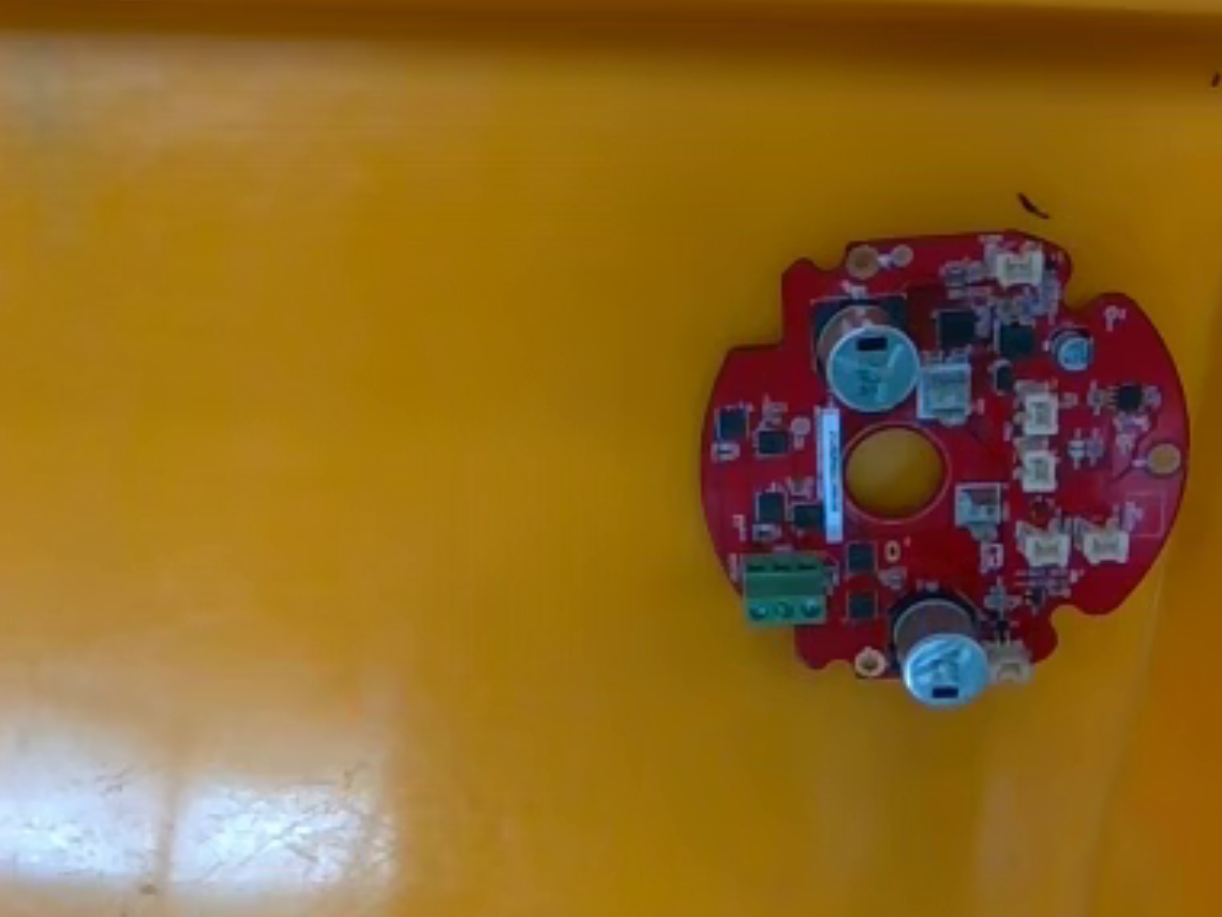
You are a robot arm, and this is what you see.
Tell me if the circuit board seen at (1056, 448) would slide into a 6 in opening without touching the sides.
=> Yes.
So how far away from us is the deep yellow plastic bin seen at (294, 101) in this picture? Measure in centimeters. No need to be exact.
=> 23 cm.
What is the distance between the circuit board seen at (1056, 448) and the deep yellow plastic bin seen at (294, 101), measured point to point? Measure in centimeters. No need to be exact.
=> 15 cm.
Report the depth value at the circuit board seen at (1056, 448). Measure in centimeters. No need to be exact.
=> 24 cm.
